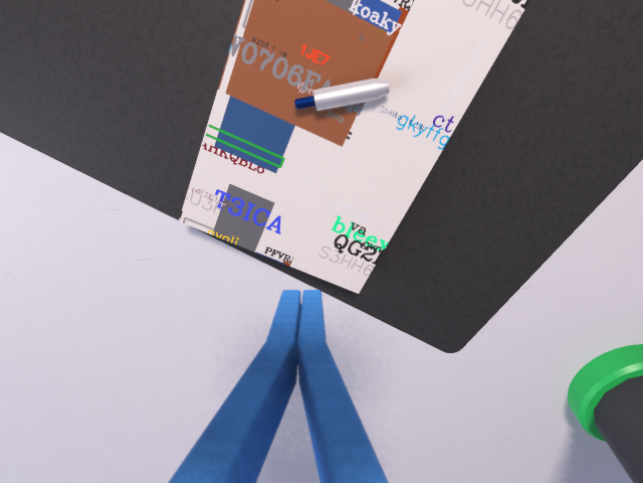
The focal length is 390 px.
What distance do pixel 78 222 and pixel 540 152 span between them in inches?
12.09

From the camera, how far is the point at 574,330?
29.4 cm

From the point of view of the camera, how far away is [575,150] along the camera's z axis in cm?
23.5

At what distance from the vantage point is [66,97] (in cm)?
23.5

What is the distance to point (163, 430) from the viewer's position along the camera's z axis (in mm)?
365

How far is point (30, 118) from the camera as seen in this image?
0.792 feet

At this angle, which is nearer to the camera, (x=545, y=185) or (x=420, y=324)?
(x=545, y=185)

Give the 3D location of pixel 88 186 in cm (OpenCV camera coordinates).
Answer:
(-15.5, -3.7, 26.0)

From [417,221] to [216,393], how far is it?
0.748 ft

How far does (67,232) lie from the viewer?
27.7cm

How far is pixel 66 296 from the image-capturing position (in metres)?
0.30

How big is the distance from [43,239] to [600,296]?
0.40 m

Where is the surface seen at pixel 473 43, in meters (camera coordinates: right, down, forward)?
(0.077, -0.099, 0.196)

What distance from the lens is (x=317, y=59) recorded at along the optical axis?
0.20m

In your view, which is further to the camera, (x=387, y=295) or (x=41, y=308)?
(x=41, y=308)

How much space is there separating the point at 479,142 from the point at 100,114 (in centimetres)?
23.1
